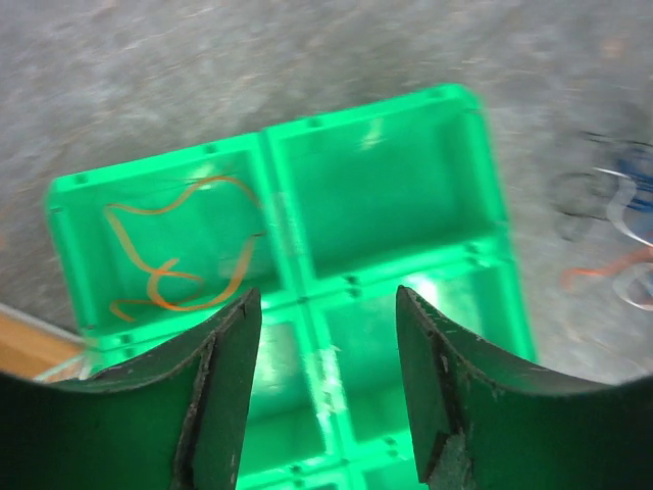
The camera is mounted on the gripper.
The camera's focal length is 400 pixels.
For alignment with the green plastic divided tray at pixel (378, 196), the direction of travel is right.
